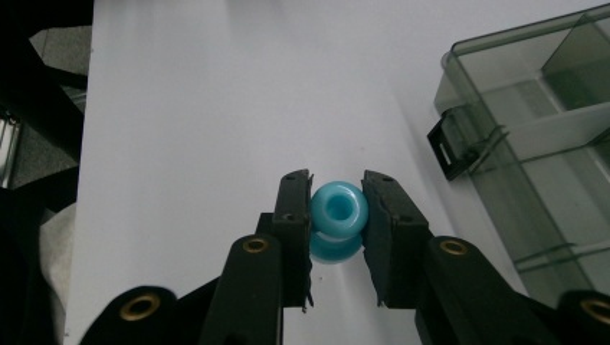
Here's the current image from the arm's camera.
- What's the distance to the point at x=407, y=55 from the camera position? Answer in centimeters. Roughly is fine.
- 20 cm
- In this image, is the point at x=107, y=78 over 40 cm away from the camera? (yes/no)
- no
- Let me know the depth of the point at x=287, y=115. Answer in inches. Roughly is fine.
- 8 in
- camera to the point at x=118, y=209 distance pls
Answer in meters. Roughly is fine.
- 0.18 m
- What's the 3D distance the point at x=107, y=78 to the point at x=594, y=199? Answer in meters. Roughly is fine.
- 0.31 m
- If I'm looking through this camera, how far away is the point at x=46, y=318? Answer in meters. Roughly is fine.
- 0.24 m
